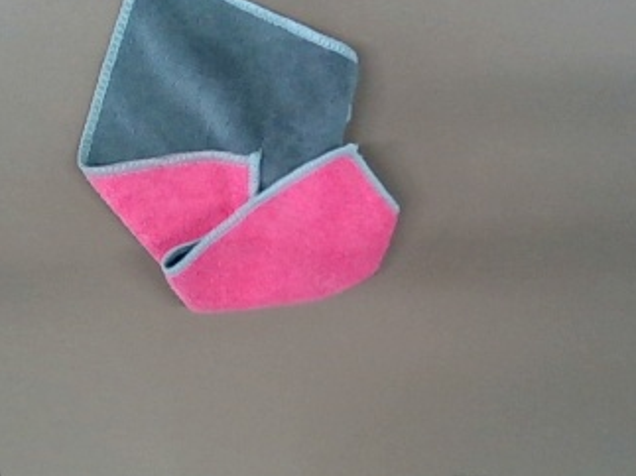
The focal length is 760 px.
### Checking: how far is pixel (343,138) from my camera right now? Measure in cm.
Estimated at 43.0 centimetres.

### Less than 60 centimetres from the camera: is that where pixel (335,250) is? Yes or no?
yes

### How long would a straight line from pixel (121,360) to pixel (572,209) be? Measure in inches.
~11.7 inches

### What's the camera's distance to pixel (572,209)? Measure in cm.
46.6 centimetres from the camera.

